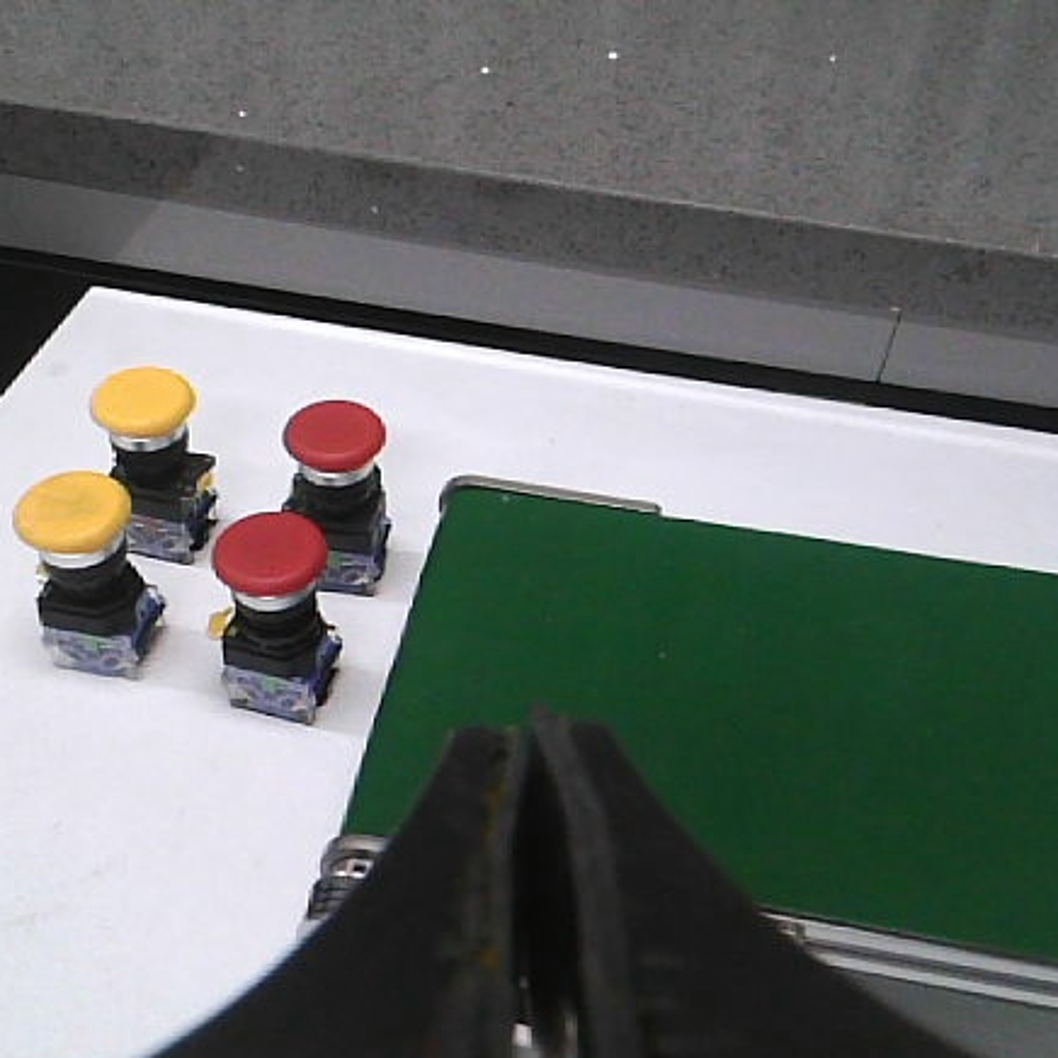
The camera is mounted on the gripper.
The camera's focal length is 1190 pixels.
If the yellow button located at column 74, row 510 were pulled directly toward the red button located at column 333, row 435, would it move to the left or right in the image? -> right
If the yellow button located at column 74, row 510 must leave the photo by the nearest side, which way does it travel, left or right? -> left
To put the red button located at column 333, row 435 dead centre, is aiming the camera a bit more to the left the correct fix? -> yes
